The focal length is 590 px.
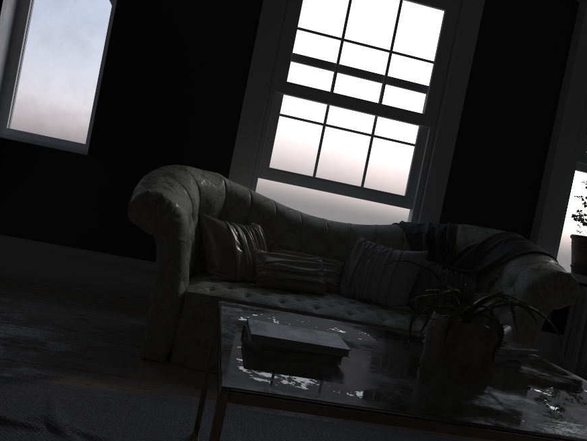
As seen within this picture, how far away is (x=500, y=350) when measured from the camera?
7.11 feet

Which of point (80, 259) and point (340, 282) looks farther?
point (80, 259)

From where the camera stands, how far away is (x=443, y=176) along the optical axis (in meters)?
5.08

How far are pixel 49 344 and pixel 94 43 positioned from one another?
113 inches

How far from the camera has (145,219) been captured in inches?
130

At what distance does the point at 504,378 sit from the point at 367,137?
3312 millimetres

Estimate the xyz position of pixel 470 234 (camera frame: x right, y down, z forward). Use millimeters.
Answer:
(1321, 105, 4394)

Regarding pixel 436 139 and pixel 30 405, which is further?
pixel 436 139

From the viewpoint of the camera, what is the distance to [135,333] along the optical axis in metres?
3.86

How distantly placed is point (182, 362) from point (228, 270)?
70 cm

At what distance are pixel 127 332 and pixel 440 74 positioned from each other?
3.28 m

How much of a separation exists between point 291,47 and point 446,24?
4.45ft

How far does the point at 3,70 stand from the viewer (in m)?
4.99

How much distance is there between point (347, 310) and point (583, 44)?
3439 mm

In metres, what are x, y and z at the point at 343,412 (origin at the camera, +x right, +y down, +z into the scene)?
(0.12, 0.46, 1.42)

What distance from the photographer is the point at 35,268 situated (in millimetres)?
4809

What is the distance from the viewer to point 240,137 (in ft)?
15.9

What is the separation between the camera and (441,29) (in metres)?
5.05

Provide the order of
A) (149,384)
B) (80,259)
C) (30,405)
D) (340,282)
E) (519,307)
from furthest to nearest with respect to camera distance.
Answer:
1. (80,259)
2. (340,282)
3. (519,307)
4. (149,384)
5. (30,405)

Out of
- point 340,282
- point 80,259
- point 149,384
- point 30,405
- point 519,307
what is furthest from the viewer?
point 80,259

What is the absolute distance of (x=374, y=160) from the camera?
5.11m

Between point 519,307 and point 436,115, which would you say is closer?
point 519,307

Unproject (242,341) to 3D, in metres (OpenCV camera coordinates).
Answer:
(-0.16, 0.38, 1.84)
